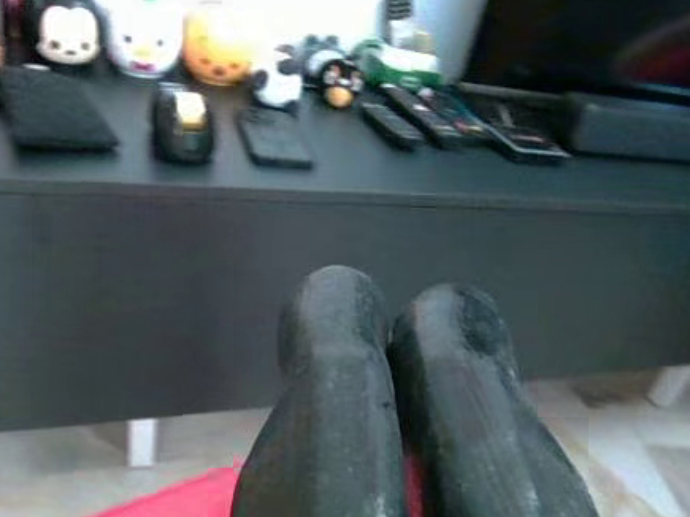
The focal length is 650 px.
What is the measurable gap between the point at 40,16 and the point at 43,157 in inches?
10.47

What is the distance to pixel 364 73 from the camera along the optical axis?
1072mm

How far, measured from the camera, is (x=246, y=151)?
76.0 centimetres

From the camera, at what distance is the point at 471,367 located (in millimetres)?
74

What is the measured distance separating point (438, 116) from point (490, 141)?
0.285 ft

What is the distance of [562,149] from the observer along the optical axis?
3.374 ft

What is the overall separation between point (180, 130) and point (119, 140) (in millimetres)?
72

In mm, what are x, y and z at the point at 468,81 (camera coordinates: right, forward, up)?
(193, 1008, 277)

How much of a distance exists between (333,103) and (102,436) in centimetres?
67.1

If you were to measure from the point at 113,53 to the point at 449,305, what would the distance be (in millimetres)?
883

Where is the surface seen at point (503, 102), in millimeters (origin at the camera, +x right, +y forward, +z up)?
(261, 1062, 258)

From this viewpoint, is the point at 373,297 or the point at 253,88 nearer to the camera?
the point at 373,297

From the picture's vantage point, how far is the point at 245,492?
0.215 ft

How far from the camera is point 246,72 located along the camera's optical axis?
91.9 centimetres

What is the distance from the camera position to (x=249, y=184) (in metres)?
0.696

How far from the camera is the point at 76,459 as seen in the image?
3.336ft

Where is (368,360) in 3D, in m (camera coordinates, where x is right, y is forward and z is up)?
(0.003, 0.075, -0.012)

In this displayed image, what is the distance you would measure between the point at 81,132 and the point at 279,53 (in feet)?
1.099

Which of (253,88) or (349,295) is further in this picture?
(253,88)

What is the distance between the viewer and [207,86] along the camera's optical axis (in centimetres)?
91.4
